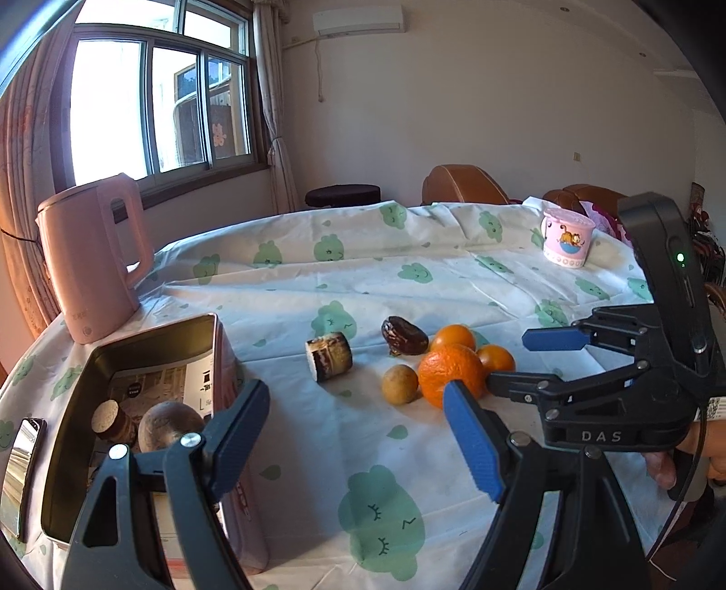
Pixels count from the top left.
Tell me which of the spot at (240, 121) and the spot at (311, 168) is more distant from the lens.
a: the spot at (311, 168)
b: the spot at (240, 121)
a
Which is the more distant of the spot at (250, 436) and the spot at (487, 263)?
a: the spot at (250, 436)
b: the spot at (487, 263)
b
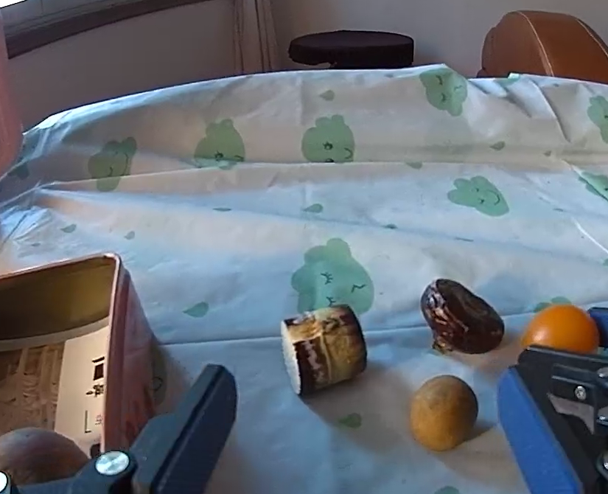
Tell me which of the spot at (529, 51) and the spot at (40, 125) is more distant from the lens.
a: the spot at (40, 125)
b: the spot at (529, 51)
b
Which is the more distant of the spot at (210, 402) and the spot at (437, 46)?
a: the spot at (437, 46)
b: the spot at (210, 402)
a
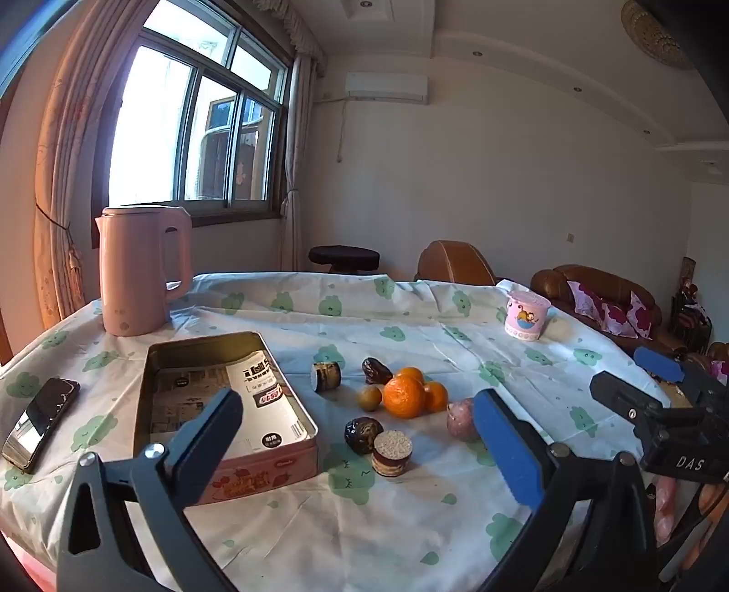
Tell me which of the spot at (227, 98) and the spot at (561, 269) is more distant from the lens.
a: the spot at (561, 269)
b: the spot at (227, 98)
a
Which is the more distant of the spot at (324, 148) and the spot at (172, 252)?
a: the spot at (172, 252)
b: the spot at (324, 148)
b
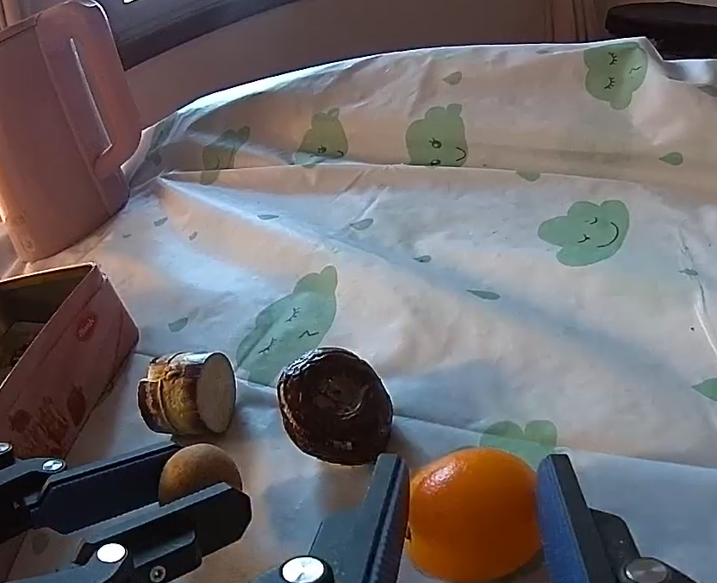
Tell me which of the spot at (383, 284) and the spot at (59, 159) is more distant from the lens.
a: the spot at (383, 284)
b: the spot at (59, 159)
b
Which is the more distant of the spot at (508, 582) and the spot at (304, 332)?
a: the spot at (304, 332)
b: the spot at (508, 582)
a
